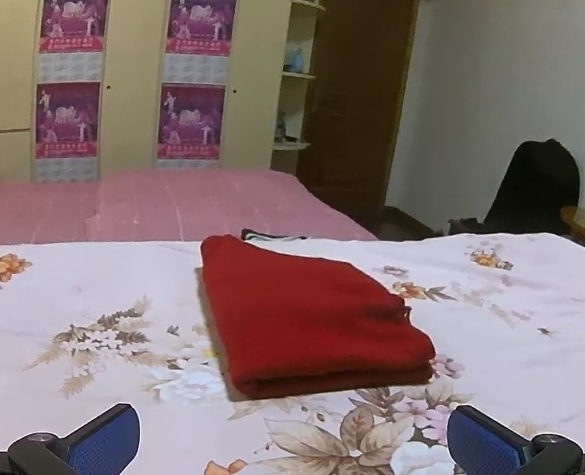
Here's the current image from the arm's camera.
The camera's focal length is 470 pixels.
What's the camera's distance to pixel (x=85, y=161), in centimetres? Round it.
Estimated at 259 centimetres.

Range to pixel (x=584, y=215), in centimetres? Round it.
Roughly 211 centimetres from the viewpoint.

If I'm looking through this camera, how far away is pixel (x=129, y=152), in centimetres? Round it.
I'd estimate 268 centimetres.

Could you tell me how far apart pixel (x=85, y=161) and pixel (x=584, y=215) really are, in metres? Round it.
That's roughly 2.77 metres.

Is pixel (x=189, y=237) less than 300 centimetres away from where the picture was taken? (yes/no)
Yes

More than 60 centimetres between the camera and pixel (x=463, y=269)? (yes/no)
Yes

